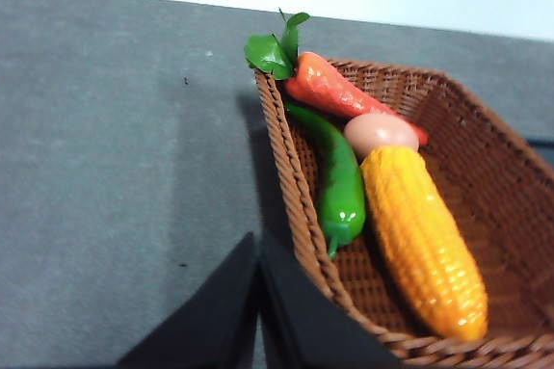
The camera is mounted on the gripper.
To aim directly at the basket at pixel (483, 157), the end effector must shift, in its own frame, down.
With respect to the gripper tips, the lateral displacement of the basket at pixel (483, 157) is 18 cm right.
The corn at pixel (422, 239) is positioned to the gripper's right.
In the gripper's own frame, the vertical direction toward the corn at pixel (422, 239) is down.
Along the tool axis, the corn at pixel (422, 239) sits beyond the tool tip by 10 cm.
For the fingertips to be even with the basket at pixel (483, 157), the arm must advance 21 cm.
